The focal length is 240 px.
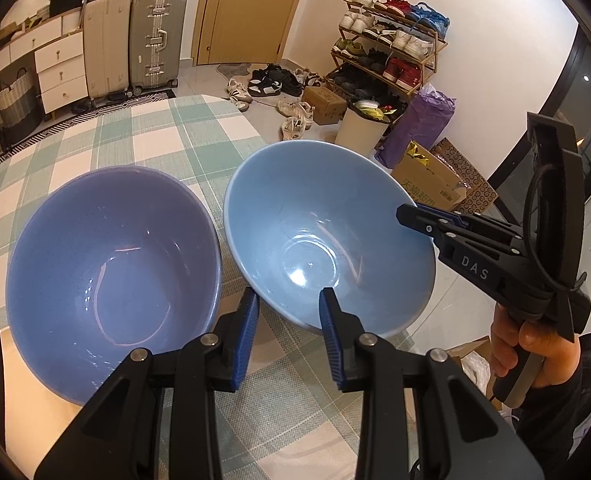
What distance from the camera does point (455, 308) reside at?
115.4cm

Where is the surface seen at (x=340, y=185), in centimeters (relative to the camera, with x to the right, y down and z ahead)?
(4.6, -5.6, 23.8)

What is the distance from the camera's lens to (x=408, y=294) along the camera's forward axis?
0.183 m

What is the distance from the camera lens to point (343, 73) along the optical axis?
5.766 feet

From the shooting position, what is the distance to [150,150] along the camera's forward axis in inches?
13.15

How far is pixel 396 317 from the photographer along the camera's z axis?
166 mm

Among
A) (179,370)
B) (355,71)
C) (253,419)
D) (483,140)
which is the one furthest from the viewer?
(355,71)

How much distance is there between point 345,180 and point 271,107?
1.674 meters

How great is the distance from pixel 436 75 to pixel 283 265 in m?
2.004

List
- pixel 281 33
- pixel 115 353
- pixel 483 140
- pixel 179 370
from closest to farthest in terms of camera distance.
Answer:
1. pixel 179 370
2. pixel 115 353
3. pixel 483 140
4. pixel 281 33

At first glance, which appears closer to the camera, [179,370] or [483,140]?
[179,370]

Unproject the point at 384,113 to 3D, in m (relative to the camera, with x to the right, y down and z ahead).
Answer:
(0.594, -0.827, 1.323)

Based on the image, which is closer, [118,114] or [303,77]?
[118,114]

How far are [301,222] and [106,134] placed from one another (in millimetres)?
427

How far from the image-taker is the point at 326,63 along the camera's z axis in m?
2.050

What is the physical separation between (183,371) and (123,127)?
49.6 centimetres

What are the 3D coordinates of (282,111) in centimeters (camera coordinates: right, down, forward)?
(-9.3, -94.5, 157.0)

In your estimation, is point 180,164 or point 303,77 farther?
point 303,77

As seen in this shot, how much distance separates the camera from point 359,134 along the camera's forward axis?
136.2cm

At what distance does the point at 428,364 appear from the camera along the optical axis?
0.065 meters

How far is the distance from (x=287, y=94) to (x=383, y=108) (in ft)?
3.072

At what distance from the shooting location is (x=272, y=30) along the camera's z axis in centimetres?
205.0

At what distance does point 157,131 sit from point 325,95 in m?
1.634
